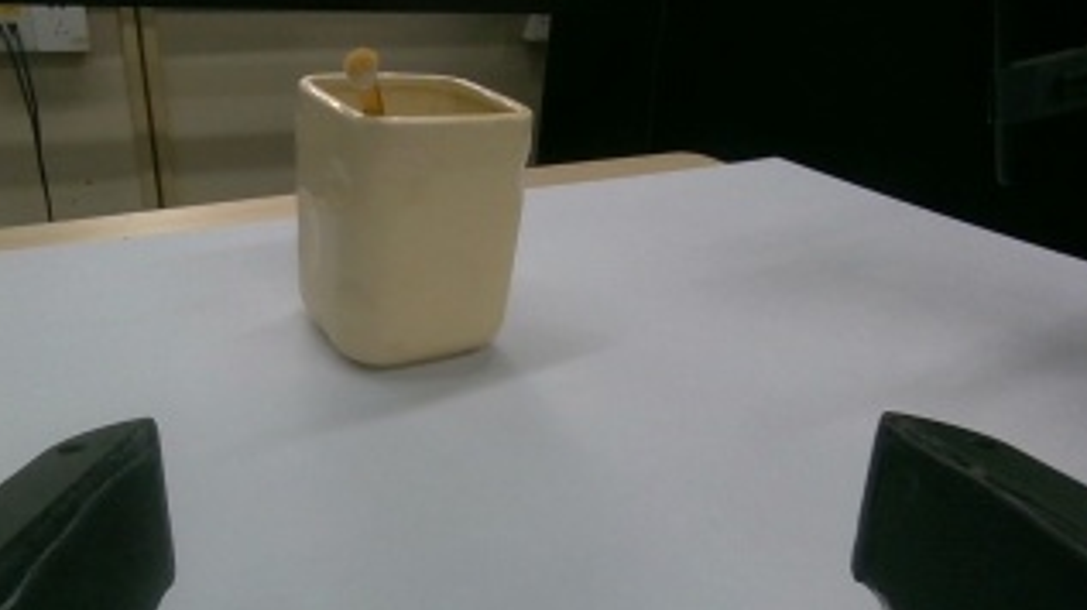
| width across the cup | 9.6 centimetres |
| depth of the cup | 28.0 centimetres |
